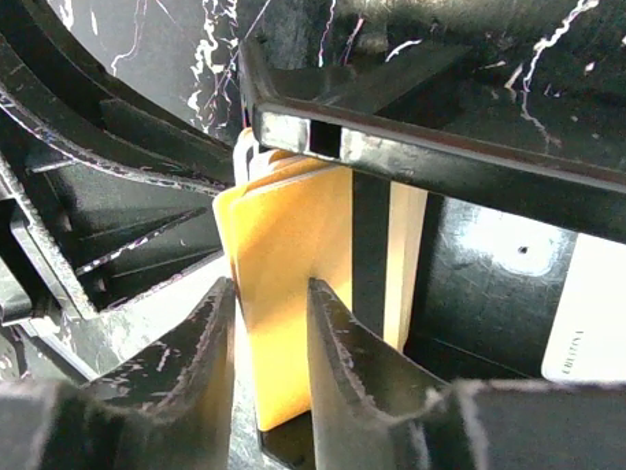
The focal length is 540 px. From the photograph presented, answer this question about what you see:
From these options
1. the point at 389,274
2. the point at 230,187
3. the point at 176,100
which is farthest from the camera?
the point at 176,100

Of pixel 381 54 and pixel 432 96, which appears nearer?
pixel 432 96

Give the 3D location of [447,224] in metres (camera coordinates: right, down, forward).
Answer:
(0.046, -0.004, 0.190)

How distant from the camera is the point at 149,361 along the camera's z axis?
8.7 centimetres

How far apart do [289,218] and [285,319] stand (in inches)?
1.24

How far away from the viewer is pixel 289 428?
172 millimetres

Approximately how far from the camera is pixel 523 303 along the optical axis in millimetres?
187

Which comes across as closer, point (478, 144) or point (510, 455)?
point (510, 455)

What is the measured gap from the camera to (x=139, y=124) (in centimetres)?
19.2

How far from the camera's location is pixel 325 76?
0.14 m

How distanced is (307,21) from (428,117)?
8.0 cm

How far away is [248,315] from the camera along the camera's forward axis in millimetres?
145

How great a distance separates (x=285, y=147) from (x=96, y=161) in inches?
2.61

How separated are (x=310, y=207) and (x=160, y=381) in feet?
0.24

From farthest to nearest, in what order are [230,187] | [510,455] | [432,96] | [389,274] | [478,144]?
1. [230,187]
2. [389,274]
3. [432,96]
4. [478,144]
5. [510,455]

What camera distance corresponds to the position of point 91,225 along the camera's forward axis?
0.582 ft

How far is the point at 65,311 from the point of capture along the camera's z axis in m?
0.18

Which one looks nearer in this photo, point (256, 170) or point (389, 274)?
point (256, 170)

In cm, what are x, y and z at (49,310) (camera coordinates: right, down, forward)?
(-8.9, 2.6, 17.7)

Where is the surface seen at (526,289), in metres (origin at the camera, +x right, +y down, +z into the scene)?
(0.071, 0.018, 0.184)

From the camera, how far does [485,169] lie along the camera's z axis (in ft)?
0.32

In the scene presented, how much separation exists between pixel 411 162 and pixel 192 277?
0.689ft

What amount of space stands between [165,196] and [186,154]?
30 mm
